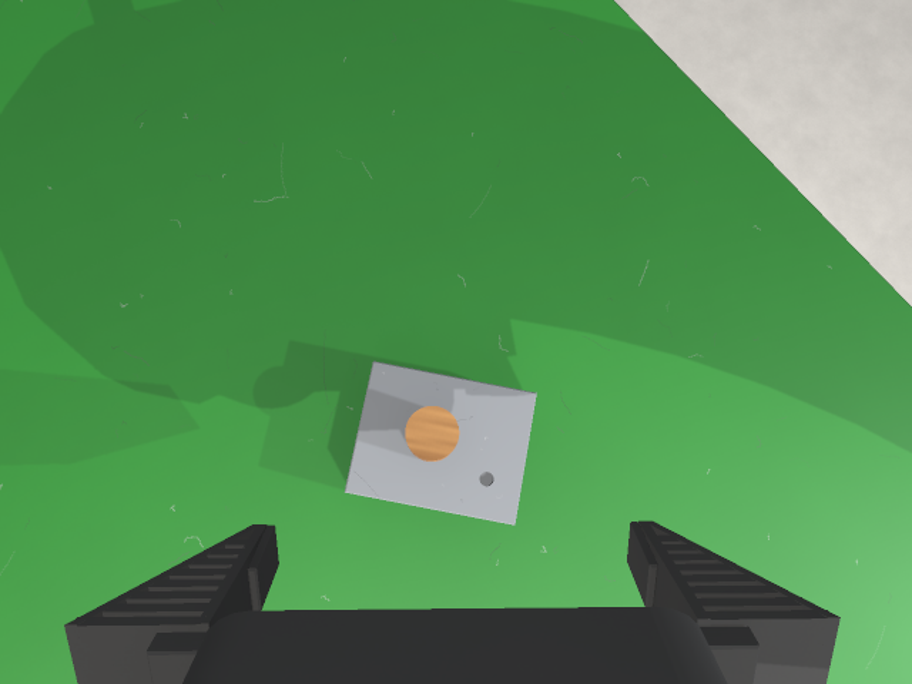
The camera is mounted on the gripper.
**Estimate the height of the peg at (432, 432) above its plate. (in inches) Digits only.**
0.6

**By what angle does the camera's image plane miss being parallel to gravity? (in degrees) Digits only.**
78

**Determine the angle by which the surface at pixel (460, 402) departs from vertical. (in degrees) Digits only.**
90

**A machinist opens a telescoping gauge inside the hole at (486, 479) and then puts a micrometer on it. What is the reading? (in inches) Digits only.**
0.2

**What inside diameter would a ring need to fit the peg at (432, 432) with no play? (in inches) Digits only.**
0.8

